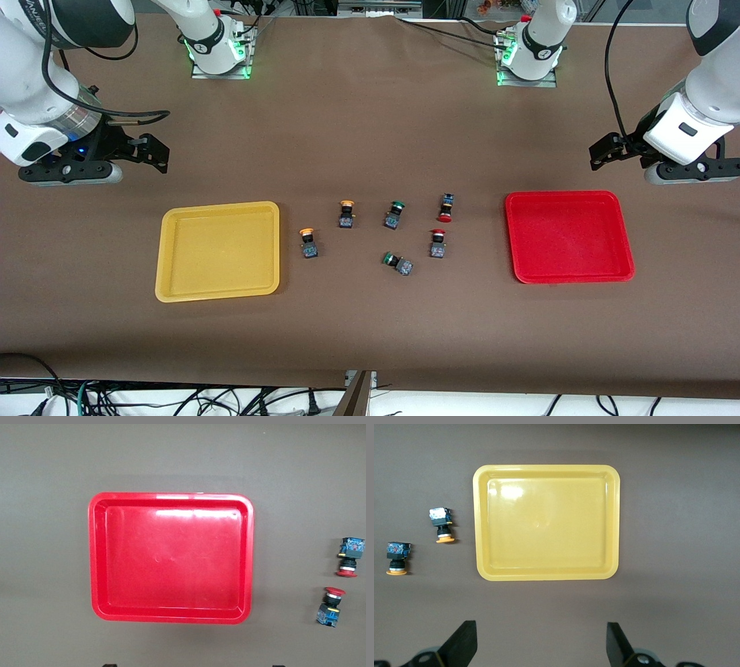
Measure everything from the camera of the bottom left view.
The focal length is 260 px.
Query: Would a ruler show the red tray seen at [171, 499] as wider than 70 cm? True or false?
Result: False.
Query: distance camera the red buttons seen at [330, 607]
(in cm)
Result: Around 54.0 cm.
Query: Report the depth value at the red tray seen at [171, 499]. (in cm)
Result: Around 52.0 cm.
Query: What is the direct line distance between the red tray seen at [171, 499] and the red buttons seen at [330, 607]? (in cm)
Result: Around 39.5 cm.
